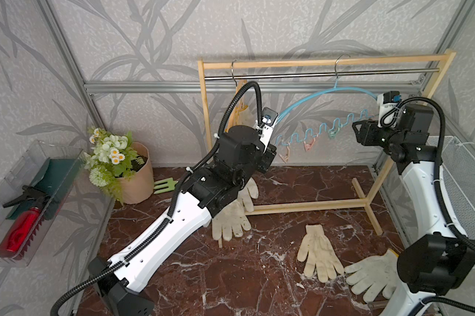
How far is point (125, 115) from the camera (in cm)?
106.6
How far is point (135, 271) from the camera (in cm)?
42.9
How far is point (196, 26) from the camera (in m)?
0.832
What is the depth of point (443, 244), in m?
0.476
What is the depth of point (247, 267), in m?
0.925
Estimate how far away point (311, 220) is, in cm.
104.7
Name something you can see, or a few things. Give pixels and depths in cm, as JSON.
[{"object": "potted white flower plant", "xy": [122, 165], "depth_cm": 89.0}, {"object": "red spray bottle", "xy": [22, 229], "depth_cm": 60.8}, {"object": "green trowel scoop", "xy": [51, 181], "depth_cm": 75.1}, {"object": "wooden clothes rack", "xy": [448, 55], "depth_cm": 63.9}]
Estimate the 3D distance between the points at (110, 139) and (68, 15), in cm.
37.2
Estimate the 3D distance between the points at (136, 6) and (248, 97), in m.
0.450
